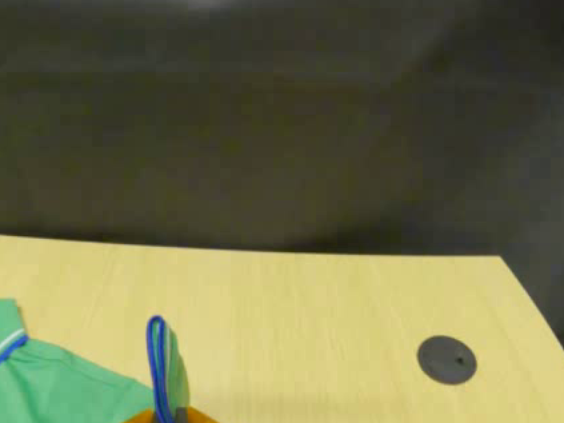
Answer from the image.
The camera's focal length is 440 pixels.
Depth estimate for pixel x=448, y=190, please.
Around 395 millimeters.
How far is pixel x=43, y=270 from where the picture was taken?
Somewhere near 332 millimeters.
what depth is pixel x=430, y=160 at
Somewhere near 373 millimeters.
